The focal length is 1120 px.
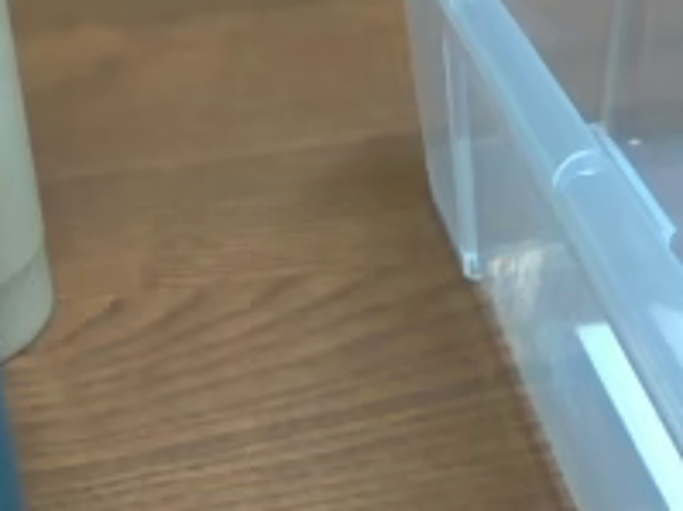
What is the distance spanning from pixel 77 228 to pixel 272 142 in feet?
0.312

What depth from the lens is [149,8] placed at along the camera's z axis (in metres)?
0.605

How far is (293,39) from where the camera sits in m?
0.565

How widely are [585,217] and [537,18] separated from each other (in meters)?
0.226

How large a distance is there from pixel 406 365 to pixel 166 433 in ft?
0.257

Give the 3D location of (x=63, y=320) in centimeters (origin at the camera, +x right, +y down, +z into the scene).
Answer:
(-10.0, 2.3, 39.2)

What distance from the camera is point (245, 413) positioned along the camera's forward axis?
348 millimetres

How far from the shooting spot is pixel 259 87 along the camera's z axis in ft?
1.725

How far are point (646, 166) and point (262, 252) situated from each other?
0.483 feet

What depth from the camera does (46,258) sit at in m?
0.388

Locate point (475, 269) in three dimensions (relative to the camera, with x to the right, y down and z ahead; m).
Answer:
(0.042, 0.004, 0.383)

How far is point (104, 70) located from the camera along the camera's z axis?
1.816 ft

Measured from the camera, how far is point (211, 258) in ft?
1.364

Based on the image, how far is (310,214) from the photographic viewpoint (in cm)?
43.5

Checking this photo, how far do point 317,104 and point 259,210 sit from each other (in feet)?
0.288

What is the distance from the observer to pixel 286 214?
17.18 inches

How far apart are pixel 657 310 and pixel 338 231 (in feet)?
0.826

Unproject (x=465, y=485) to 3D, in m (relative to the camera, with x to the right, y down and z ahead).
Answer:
(0.032, 0.062, 0.322)
